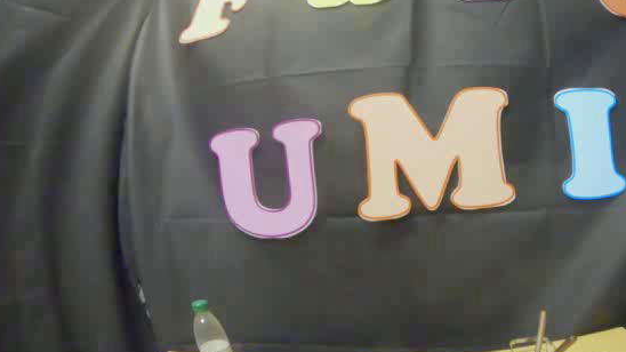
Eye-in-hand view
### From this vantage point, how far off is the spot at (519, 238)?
28.7 inches

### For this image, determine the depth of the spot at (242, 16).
38.7 inches

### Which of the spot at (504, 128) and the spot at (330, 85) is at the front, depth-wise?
The spot at (504, 128)

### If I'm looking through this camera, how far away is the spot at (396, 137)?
32.4 inches

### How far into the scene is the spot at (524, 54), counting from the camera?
29.5 inches

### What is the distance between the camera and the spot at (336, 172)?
33.8 inches

